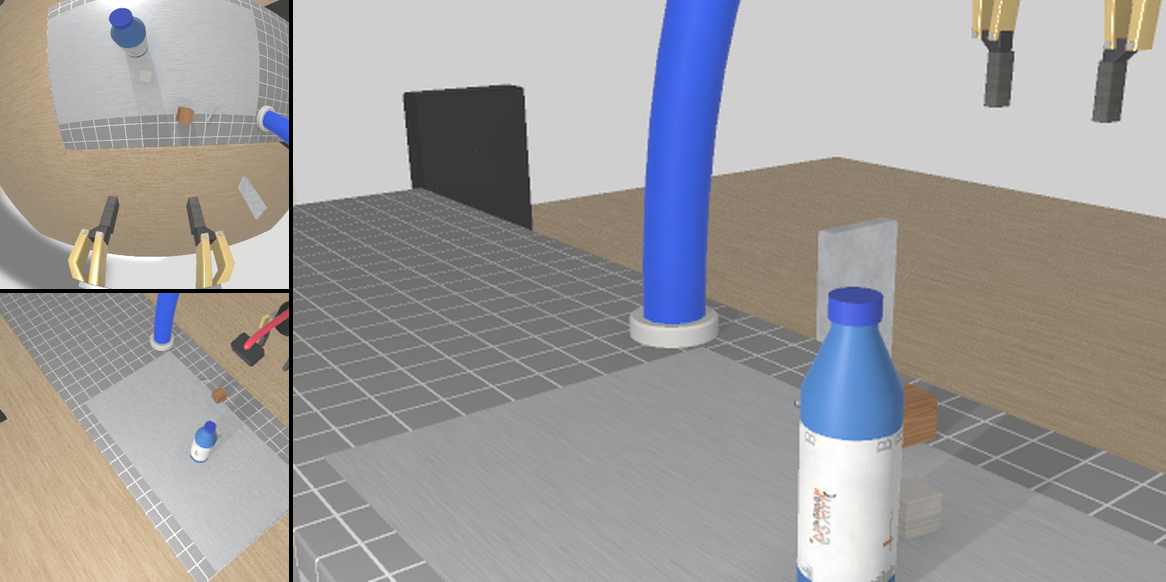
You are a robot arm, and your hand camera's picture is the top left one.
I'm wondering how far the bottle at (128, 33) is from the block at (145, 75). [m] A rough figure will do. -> 0.14 m
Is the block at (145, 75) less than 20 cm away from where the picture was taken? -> no
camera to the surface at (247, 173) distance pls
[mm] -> 1479 mm
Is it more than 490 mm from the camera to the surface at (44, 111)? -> yes
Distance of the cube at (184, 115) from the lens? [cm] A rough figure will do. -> 32 cm
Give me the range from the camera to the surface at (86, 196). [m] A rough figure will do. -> 1.80 m
